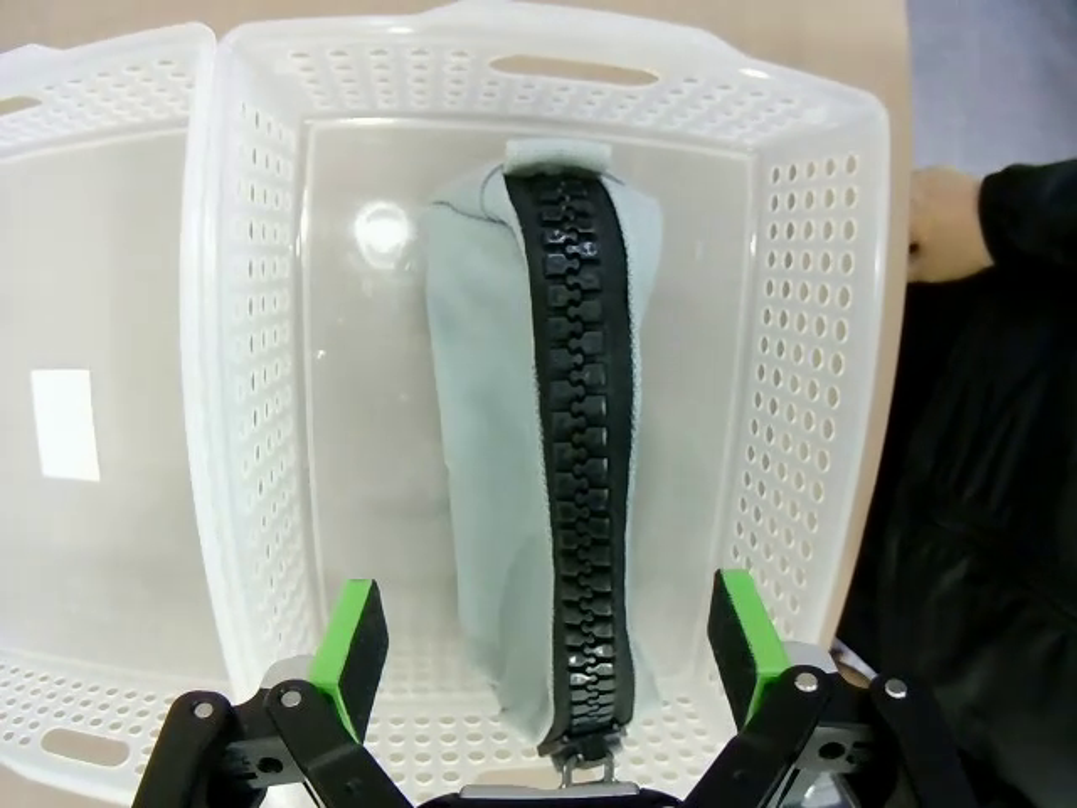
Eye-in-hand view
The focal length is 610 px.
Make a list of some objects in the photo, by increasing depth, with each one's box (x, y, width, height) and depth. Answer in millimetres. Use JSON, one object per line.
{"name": "white paper", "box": [30, 369, 69, 112], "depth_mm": 212}
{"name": "white plastic basket", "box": [0, 25, 225, 780], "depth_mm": 238}
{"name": "white plastic basket", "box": [183, 0, 706, 798], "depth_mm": 240}

